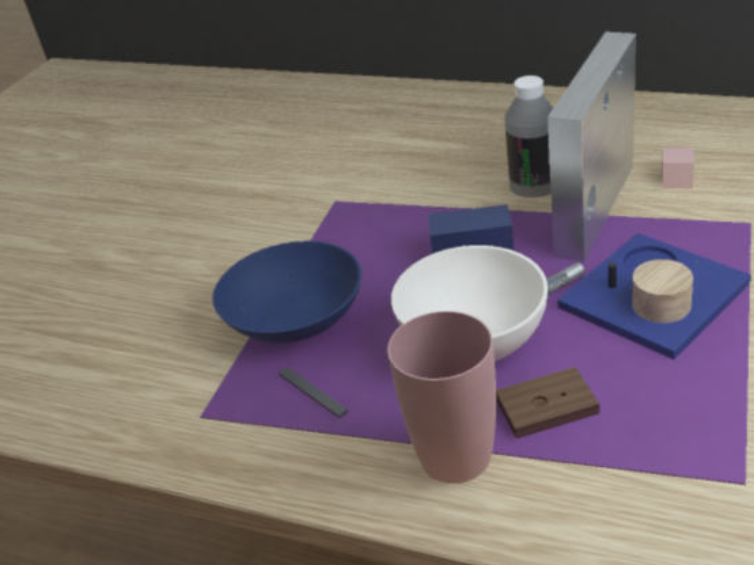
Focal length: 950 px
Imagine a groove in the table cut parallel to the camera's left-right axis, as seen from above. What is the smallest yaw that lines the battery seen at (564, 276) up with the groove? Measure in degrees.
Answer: 33 degrees
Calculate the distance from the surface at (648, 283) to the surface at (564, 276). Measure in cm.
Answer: 9.8 cm
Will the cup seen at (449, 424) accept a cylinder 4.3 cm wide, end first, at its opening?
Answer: yes
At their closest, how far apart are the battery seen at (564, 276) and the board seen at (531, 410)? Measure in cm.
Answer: 11.3 cm
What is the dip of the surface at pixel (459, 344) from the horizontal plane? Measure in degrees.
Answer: 88 degrees
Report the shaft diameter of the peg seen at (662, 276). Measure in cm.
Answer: 5.3 cm
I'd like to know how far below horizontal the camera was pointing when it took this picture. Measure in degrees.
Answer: 36 degrees
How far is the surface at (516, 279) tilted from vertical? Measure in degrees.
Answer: 23 degrees
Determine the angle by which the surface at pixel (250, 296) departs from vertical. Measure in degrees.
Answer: 48 degrees
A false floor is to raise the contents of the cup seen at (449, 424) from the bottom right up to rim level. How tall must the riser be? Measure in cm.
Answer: 11.6 cm
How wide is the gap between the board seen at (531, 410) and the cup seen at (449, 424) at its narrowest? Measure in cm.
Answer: 2.1 cm
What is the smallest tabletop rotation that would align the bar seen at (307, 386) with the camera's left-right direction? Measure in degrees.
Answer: 48 degrees
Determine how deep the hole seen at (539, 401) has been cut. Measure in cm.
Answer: 0.3 cm
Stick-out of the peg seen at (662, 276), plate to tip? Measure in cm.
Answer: 3.2 cm
